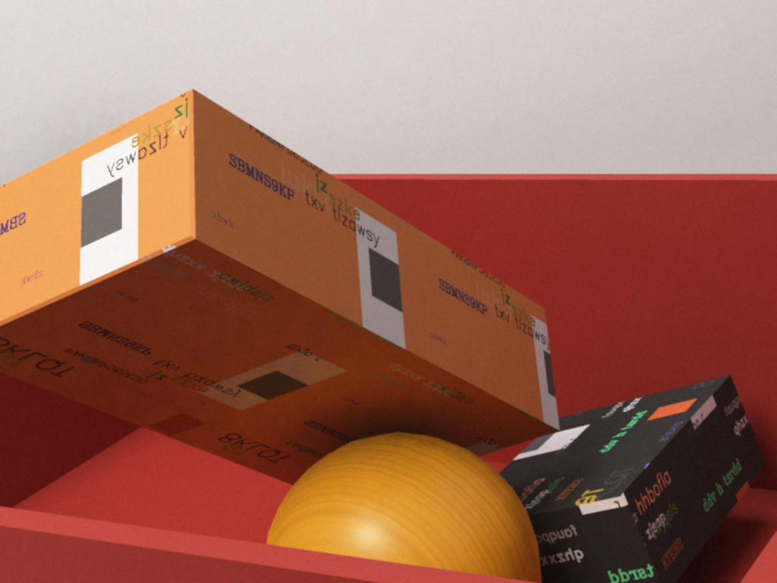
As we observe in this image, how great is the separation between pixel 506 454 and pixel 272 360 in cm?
22.6

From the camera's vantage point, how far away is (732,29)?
114.8cm

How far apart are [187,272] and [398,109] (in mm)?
796

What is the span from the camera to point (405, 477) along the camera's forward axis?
461 mm

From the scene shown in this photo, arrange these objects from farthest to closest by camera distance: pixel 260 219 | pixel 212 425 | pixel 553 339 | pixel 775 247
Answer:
1. pixel 553 339
2. pixel 775 247
3. pixel 212 425
4. pixel 260 219

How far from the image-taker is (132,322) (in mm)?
420

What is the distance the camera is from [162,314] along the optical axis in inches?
16.44

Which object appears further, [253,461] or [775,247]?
[775,247]

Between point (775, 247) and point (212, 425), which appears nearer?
point (212, 425)

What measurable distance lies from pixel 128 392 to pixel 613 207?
0.213 metres

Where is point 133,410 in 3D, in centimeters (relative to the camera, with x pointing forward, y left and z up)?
(47.0, 7.3, -3.4)

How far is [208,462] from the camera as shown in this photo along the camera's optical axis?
0.699m

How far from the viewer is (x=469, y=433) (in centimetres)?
50.3

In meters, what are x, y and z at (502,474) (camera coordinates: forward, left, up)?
(0.564, -0.039, -0.063)

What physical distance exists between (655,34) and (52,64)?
0.432 metres

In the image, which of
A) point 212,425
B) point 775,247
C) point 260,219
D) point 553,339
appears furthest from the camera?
point 553,339

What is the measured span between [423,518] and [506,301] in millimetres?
83

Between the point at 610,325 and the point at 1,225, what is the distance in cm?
26.0

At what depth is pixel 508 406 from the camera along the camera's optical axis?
0.487 metres

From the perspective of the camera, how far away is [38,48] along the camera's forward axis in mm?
1187

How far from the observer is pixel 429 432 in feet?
1.642

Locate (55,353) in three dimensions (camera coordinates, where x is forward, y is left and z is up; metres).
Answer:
(0.433, 0.088, -0.016)
